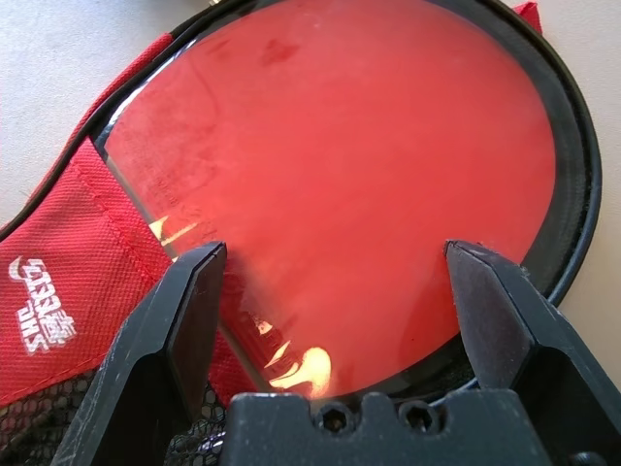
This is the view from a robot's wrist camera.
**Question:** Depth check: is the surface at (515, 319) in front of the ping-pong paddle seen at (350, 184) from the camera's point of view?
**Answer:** Yes.

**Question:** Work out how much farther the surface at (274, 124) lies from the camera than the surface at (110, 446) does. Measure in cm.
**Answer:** 8

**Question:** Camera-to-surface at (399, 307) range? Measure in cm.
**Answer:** 12

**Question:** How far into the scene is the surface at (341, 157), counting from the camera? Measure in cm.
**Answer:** 13

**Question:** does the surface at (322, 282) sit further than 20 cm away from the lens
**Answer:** No.

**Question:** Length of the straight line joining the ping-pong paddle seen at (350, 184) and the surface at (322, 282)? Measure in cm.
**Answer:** 4

